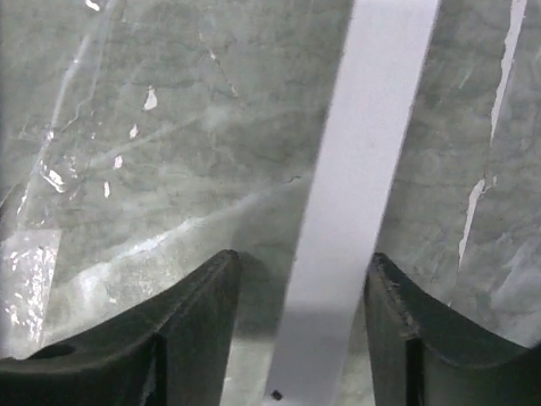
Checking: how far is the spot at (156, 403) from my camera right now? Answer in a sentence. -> In this image, the depth of the spot at (156, 403) is roughly 8.0 centimeters.
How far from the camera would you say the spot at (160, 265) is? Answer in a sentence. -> The spot at (160, 265) has a depth from the camera of 15.7 centimeters.
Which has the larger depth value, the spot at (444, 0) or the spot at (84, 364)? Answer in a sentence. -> As for the spot at (444, 0) and the spot at (84, 364), the farther away is the spot at (444, 0).
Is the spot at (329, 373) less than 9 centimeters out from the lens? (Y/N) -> N
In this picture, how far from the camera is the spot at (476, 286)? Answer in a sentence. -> The spot at (476, 286) appears at a camera distance of 15.1 centimeters.
